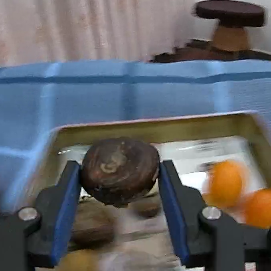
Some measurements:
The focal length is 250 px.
Determine whether the dark brown round fruit at pixel (120,175) is wider than 0.58 in.

yes

Farther one, the dark brown round fruit at pixel (120,175) or the pink tin box at pixel (149,122)?

the pink tin box

Quick check: how far is the dark brown round fruit at pixel (120,175) from the pink tin box at pixel (149,122)?

roughly 4.8 in

